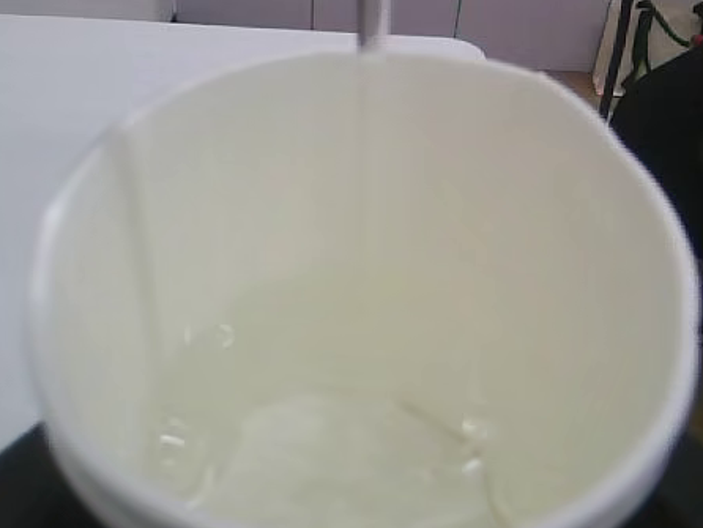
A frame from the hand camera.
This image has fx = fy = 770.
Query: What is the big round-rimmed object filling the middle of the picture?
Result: A cup seen from above
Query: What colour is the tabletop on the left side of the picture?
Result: The tabletop is white.
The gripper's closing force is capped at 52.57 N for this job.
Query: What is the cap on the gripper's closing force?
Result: The closing force is capped at 52.57 N.
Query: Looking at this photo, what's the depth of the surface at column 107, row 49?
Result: 19.4 inches
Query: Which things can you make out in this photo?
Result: A paper cup, a table, panels in the background, dark objects at the edges
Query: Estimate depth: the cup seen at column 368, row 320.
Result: 5.5 inches
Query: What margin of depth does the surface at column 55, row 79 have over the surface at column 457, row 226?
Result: 13.0 inches
